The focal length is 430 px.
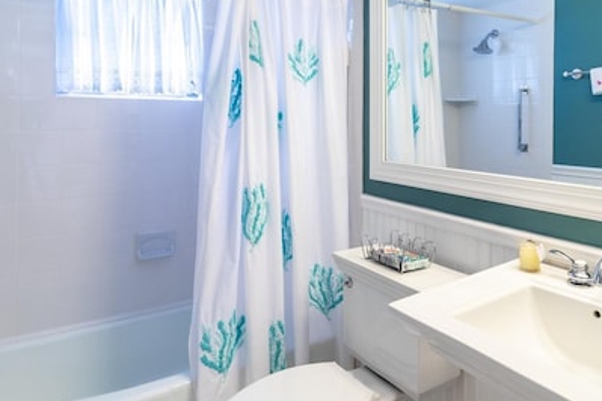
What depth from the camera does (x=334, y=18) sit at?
1926mm

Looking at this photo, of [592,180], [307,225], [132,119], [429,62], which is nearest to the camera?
[592,180]

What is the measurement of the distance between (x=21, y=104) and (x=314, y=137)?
4.56 ft

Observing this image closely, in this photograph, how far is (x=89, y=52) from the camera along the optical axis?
2272 mm

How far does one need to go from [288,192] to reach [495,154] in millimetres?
908

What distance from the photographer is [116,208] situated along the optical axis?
243 cm

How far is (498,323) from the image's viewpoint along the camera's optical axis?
1025mm

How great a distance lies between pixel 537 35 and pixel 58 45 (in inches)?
85.9

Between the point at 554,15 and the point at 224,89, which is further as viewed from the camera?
the point at 224,89

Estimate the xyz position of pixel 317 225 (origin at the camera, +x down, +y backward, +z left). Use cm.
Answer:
(11, -201, -9)

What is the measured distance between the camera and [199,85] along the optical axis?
2.53 meters

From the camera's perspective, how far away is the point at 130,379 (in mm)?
2406

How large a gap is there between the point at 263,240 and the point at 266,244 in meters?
0.03

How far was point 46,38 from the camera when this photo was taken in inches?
85.3

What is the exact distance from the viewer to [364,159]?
2032 mm

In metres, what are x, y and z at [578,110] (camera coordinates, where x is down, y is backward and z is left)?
(-0.26, -1.15, -0.83)

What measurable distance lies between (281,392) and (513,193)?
100 cm

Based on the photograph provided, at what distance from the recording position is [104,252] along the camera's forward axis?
2.43 metres

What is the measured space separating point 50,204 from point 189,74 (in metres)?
0.96

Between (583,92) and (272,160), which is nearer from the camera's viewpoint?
(583,92)

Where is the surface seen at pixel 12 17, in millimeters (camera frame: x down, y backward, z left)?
(-858, -2097, 1310)

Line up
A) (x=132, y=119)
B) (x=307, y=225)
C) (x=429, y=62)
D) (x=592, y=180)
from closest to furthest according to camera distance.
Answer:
1. (x=592, y=180)
2. (x=429, y=62)
3. (x=307, y=225)
4. (x=132, y=119)

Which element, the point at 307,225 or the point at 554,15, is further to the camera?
the point at 307,225
